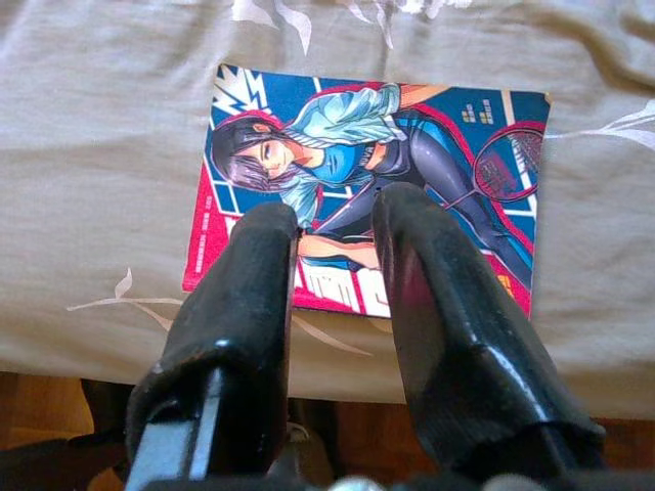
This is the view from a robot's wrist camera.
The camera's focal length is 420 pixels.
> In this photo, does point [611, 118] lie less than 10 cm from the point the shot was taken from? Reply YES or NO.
NO
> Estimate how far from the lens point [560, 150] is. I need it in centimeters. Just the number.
25.3
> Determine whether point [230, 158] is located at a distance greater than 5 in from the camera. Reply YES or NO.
YES
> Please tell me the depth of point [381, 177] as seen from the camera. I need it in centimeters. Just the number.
25.0
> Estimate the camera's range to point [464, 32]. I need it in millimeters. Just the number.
263
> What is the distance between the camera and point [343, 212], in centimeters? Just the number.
24.8
